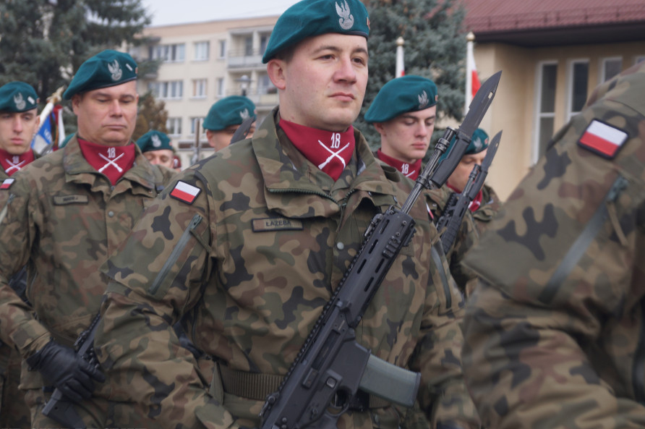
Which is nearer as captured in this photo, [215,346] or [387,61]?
[215,346]

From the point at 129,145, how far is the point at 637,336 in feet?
11.8

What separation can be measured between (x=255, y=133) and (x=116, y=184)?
1751mm

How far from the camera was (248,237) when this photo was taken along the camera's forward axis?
107 inches

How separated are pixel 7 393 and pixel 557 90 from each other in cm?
1763

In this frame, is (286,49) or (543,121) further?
(543,121)

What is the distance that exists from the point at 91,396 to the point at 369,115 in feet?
7.65

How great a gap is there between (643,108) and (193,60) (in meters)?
74.7

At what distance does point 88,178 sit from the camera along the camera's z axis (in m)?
4.44

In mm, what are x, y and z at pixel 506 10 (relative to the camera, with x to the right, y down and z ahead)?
(4243, -4701, 20376)

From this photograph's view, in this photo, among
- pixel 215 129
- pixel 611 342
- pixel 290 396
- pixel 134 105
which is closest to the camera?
pixel 611 342

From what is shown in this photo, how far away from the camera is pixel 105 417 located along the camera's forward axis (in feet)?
13.8

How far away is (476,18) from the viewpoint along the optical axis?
20.4 meters

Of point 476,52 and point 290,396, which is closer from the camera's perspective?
point 290,396

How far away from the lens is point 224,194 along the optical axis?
9.07 ft

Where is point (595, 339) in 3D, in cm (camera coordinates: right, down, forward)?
(49, 22, 158)

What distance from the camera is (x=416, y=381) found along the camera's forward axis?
9.03 feet

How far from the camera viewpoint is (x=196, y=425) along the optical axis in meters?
2.55

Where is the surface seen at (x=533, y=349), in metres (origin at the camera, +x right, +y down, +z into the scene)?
(0.36, 0.23, 1.49)

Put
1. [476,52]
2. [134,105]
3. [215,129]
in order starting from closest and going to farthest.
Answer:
[134,105], [215,129], [476,52]

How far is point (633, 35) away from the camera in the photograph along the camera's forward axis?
64.1 feet

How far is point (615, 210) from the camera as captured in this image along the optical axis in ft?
4.87

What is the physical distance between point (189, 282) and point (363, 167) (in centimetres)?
74
